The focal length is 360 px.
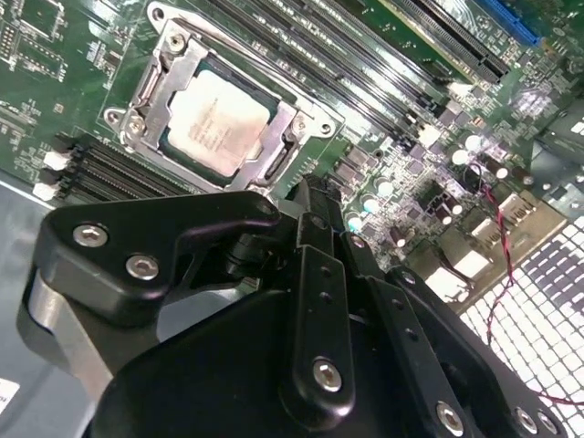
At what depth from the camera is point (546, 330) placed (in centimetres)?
15.9

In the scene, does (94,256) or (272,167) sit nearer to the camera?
(94,256)

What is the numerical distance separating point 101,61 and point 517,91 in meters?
0.205

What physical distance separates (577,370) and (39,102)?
27.1 cm

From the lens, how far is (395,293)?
9.8 cm

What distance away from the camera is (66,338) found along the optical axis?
0.068m

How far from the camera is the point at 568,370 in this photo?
0.472 ft

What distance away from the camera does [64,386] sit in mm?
140

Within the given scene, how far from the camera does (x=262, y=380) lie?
2.50 inches

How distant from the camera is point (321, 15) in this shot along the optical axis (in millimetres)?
160

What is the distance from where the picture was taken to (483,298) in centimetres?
19.4

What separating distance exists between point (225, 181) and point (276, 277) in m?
0.103

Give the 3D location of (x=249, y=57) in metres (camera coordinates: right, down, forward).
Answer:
(-0.019, -0.075, 0.169)

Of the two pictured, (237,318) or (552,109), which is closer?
(237,318)

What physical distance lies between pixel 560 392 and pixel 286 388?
14.1cm

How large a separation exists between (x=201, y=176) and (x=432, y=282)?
5.51 inches

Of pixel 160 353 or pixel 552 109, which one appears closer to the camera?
pixel 160 353

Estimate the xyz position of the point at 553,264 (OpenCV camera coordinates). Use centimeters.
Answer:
(12.5, 2.2, 17.0)

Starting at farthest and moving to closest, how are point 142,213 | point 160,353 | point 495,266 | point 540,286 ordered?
point 495,266 → point 540,286 → point 142,213 → point 160,353

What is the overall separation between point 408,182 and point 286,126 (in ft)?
0.250

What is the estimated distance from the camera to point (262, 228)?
4.16 inches

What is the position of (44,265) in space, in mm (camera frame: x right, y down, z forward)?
(-45, 9, 66)

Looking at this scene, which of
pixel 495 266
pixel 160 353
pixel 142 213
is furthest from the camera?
pixel 495 266
